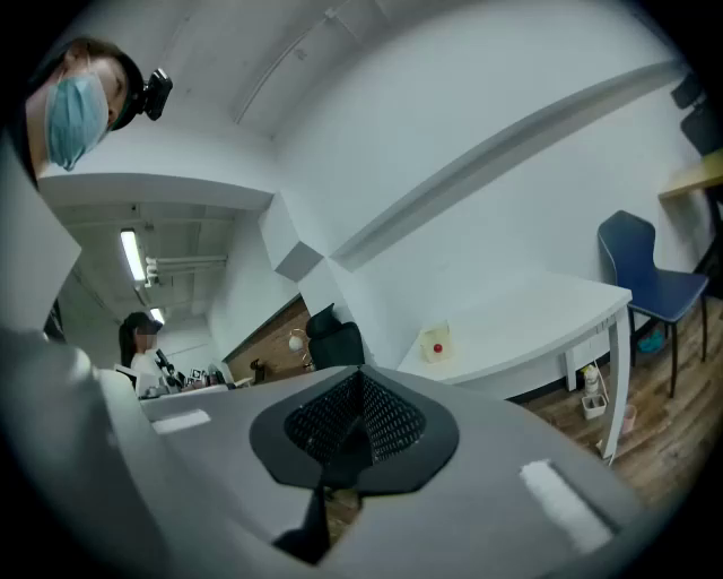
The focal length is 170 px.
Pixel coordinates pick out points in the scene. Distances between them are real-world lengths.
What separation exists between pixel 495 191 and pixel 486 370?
0.872 m

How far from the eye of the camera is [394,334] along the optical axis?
3.709 ft

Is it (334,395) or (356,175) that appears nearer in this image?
(334,395)

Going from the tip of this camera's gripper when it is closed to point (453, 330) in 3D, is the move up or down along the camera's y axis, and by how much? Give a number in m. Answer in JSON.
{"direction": "down", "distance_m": 0.177}

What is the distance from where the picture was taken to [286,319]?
173.1 centimetres

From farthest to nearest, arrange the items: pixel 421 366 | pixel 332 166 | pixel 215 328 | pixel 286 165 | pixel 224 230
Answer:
pixel 215 328, pixel 224 230, pixel 286 165, pixel 332 166, pixel 421 366

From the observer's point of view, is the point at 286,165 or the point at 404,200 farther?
the point at 286,165

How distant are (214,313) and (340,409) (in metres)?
4.540

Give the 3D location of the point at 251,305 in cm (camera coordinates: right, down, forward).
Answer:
(-144.2, 28.6, 195.4)

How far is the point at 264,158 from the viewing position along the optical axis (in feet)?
4.165

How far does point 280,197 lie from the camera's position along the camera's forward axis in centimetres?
110.1

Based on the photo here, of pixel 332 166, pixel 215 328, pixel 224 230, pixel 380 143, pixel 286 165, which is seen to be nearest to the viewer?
pixel 380 143

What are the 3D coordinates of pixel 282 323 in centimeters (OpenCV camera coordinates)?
(-90.2, 45.1, 177.7)

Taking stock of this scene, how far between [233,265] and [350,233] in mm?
2166

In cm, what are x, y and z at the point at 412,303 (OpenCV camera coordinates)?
(30.7, 12.5, 104.1)

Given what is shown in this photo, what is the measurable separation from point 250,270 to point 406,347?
193.2cm

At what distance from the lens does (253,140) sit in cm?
123.0

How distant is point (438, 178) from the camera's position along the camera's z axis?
0.782 metres

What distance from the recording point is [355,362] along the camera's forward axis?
923mm

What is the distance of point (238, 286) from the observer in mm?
2110

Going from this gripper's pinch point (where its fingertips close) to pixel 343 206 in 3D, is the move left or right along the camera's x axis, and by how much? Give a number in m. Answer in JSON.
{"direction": "left", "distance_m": 0.118}

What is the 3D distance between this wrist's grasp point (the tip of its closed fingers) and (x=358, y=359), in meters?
0.900

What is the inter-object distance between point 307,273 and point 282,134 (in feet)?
4.825

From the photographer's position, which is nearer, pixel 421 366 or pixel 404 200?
pixel 421 366

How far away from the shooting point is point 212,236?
206.3 centimetres

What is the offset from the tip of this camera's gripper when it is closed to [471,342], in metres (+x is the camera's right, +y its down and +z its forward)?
(0.419, 0.171, 0.466)

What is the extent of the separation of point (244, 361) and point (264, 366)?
35.52 inches
